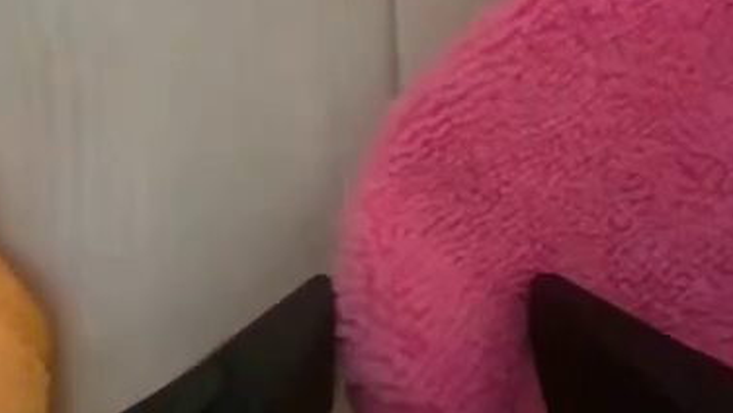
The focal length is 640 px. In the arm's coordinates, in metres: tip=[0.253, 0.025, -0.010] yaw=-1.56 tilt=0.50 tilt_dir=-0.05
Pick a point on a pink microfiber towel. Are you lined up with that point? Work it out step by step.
Pink microfiber towel: pixel (708, 134)
Where the gripper would land: (445, 298)
Offset right in the picture ~ 0.041 m
Offset up in the picture ~ 0.027 m
Picture right, in the arm's axes = (cos(yaw), sin(yaw)) = (cos(-1.56), sin(-1.56)) = (0.011, -1.000)
Picture up, in the arm's axes = (-sin(yaw), cos(yaw)) = (1.000, 0.011)
Move = offset right * picture right + offset up * picture up = 0.041 * (0.011, -1.000) + 0.027 * (1.000, 0.011) = (0.027, -0.041) m
Goal = tip + move = (0.253, 0.025) + (0.027, -0.041) = (0.280, -0.016) m
Distance to move = sqrt(0.027**2 + (-0.041)**2) = 0.049 m
Lined up (within 0.02 m)? 0.049 >= 0.02, so no
